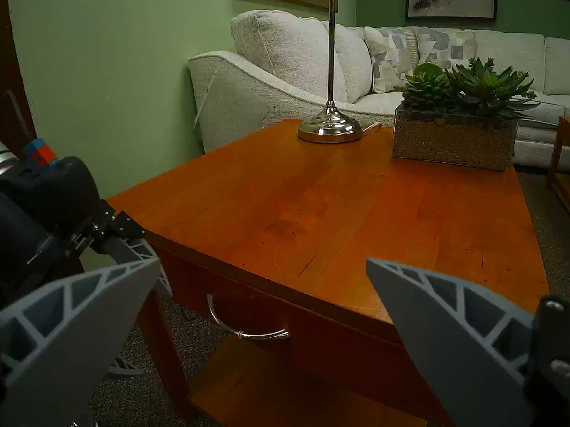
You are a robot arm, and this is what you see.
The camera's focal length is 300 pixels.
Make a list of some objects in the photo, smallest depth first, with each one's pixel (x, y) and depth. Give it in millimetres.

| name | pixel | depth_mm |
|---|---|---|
| green succulent planter | [482, 142] | 471 |
| patterned throw pillow | [393, 53] | 1978 |
| patterned throw pillow | [447, 48] | 2161 |

